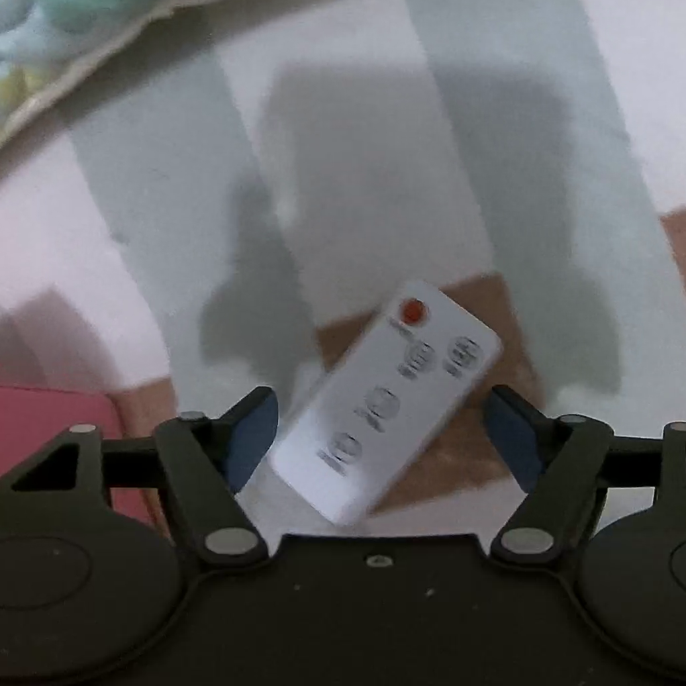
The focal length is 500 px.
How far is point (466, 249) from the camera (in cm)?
16.9
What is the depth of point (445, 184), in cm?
16.9
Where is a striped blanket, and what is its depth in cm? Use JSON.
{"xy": [524, 82], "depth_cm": 16.1}
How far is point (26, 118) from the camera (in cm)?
12.4
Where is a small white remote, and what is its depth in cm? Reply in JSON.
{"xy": [423, 352], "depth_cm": 16.3}
